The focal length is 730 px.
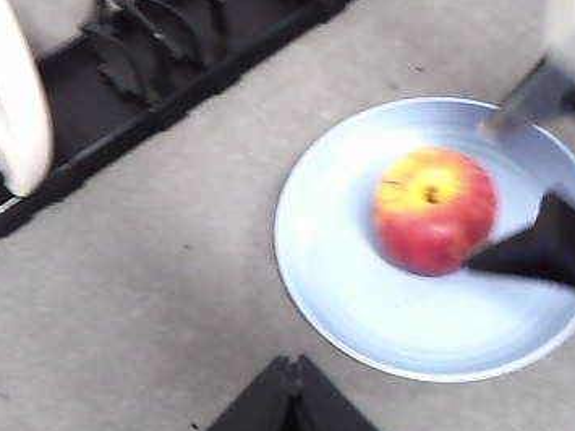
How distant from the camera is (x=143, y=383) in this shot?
17.76 inches

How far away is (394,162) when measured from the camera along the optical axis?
505 mm

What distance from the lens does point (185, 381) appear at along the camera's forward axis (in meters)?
0.448

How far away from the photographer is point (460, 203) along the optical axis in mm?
434

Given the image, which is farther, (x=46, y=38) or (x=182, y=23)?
(x=46, y=38)

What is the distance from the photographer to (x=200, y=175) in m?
0.524

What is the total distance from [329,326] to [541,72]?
0.195 metres

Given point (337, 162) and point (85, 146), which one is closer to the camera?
point (337, 162)

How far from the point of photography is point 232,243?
1.616 feet

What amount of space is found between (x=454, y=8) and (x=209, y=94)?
0.656 ft

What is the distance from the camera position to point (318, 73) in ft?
1.829

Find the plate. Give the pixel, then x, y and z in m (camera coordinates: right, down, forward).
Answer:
[344, 281], at (0.036, 0.042, 0.463)

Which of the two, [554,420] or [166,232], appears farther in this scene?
[166,232]

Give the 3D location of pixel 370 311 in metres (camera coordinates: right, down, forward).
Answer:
(0.051, 0.059, 0.451)

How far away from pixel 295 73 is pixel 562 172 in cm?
20.8

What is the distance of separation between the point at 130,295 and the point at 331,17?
270 millimetres

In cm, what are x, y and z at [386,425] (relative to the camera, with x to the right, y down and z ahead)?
(5.7, 12.1, 42.0)

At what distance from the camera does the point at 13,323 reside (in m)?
0.484
